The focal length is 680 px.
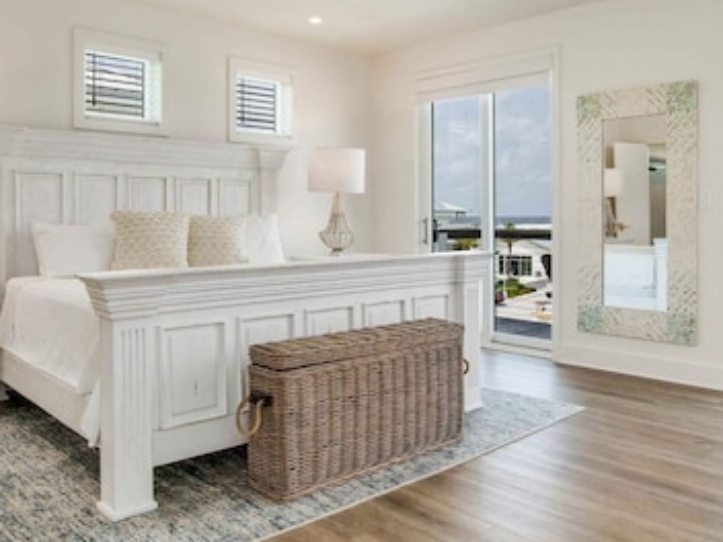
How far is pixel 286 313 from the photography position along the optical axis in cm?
313

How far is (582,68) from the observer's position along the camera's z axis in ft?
15.6

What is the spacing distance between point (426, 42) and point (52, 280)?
3.61 m

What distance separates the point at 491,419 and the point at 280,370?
1.46 meters

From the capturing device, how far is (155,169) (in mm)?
4914

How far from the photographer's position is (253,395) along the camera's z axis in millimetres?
2807

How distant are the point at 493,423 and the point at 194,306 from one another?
1709 mm

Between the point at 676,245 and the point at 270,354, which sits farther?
the point at 676,245

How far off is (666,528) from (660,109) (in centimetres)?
294

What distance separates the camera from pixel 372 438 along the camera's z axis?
299cm

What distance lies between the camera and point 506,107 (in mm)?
5493

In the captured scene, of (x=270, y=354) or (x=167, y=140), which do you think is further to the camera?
(x=167, y=140)

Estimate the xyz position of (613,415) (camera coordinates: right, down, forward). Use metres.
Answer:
(1.39, 0.79, 3.71)

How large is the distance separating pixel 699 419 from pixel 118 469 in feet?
9.41

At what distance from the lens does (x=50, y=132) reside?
443cm

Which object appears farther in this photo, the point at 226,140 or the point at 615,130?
the point at 226,140

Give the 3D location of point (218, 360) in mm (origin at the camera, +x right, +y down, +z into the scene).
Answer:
(-584, 362, 2930)

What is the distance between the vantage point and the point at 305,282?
3156 mm

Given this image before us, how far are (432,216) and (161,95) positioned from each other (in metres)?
2.50

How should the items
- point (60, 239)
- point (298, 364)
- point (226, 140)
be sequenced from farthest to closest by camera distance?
1. point (226, 140)
2. point (60, 239)
3. point (298, 364)

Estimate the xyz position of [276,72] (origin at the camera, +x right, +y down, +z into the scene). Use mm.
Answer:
(-721, -1702, 5741)

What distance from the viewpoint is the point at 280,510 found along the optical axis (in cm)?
267

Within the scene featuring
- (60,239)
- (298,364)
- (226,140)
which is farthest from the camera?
(226,140)
